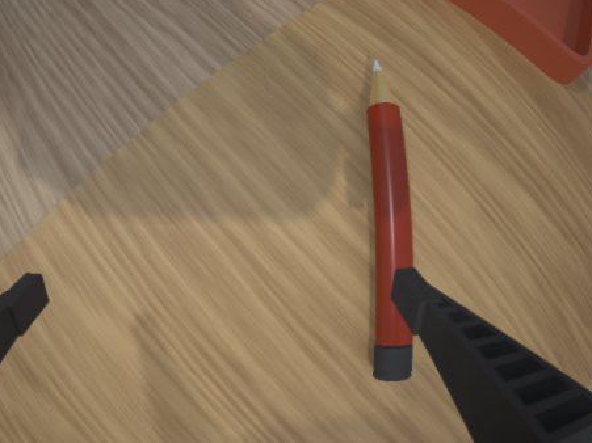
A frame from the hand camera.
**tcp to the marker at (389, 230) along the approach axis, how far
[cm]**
~3.5 centimeters

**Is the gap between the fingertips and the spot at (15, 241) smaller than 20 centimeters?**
Yes

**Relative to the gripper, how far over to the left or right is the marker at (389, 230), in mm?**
Right 66 millimeters

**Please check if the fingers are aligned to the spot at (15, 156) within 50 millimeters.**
No

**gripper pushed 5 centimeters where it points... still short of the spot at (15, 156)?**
Yes

